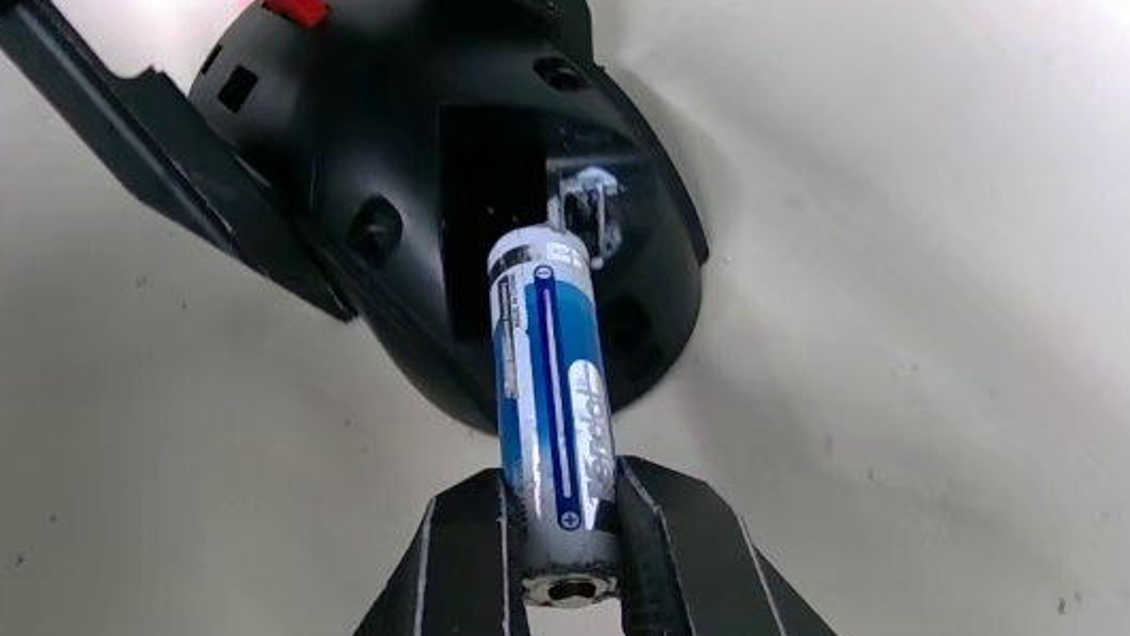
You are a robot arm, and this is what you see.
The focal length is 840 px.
Question: The blue battery: how wide (centimeters)?
Answer: 1.3 centimetres.

Question: Range to the blue battery (centimeters)?
Answer: 9.7 centimetres.

